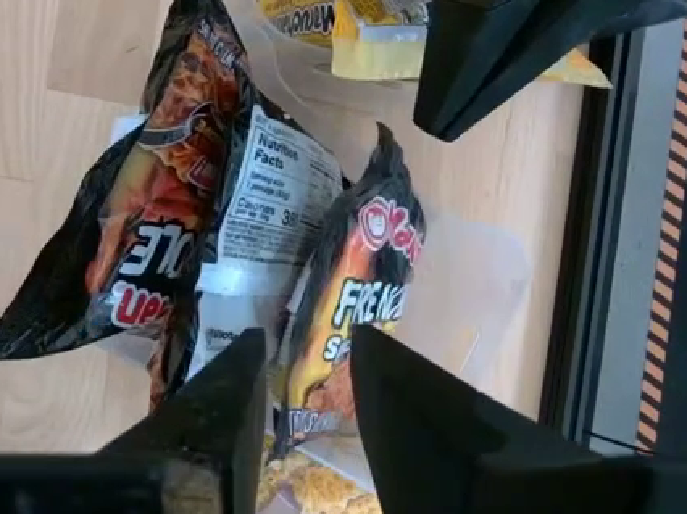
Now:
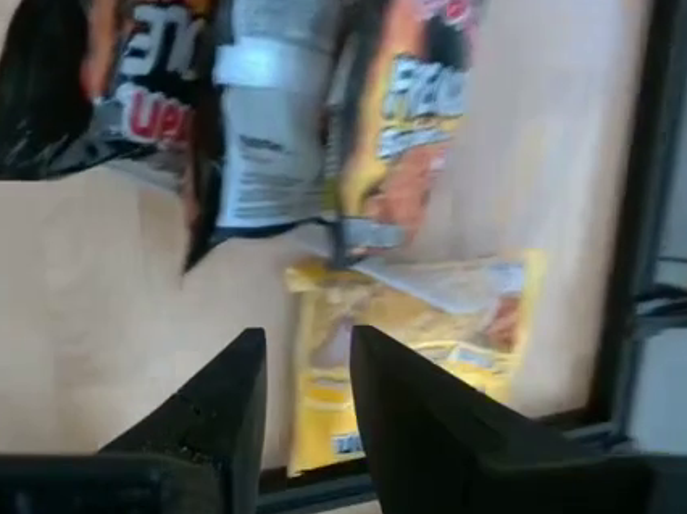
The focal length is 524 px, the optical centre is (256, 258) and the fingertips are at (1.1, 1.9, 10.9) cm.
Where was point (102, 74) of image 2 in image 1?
[103, 274]
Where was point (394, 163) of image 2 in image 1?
[338, 364]
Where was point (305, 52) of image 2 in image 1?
[273, 266]
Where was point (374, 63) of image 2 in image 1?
[329, 282]
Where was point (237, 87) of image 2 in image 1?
[211, 294]
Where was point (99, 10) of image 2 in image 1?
[111, 226]
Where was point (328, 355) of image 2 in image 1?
out of view
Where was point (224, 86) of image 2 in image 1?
[201, 292]
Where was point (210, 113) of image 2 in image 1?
[186, 311]
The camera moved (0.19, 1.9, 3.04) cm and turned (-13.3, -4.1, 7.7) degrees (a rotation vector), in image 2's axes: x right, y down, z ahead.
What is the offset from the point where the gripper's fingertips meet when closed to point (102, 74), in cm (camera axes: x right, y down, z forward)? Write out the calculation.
Same point in image 1: (103, 274)
Lens distortion: small
Corrected for the turn = (103, 274) rotated by (13.3, 4.1, -7.7) degrees = (136, 170)
Parallax in y = 170 - 74 = 96 px
Pixels from centre = 170 - 258 = -88 px
Depth = (focal length * move down - pixels from centre * move ahead) / parallax = (524 * 1.9 - (-88) * 3.04) / 96 = (995.6 - (-267.52)) / 96 = 1263.12 / 96 = 13.2 cm
Right of the camera = (x - centre x) * depth / focal length = (102 - 256) * 13.2 / 524 = -3.9 cm
Down from the camera = (y - centre y) * depth / focal length = (74 - 258) * 13.2 / 524 = -4.6 cm
Offset = (right, down, depth) - fingertips = (-3.9, -4.6, 13.2) - (1.1, 1.9, 10.9) = (-5.0, -6.5, 2.3) cm
Would the fingertips close on that exact spot? no
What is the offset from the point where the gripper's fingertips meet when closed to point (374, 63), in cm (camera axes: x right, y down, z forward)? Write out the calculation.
Same point in image 1: (329, 282)
Lens distortion: small
Corrected for the turn = (329, 282) rotated by (13.3, 4.1, -7.7) degrees = (364, 146)
Parallax in y = 146 - 63 = 83 px
Pixels from centre = 146 - 258 = -112 px
Depth = (focal length * move down - pixels from centre * move ahead) / parallax = (524 * 1.9 - (-112) * 3.04) / 83 = (995.6 - (-340.48)) / 83 = 1336.08 / 83 = 16.1 cm
Right of the camera = (x - centre x) * depth / focal length = (374 - 256) * 16.1 / 524 = 3.6 cm
Down from the camera = (y - centre y) * depth / focal length = (63 - 258) * 16.1 / 524 = -6.0 cm
Offset = (right, down, depth) - fingertips = (3.6, -6.0, 16.1) - (1.1, 1.9, 10.9) = (2.5, -7.9, 5.2) cm
Would the fingertips close on that exact spot? no
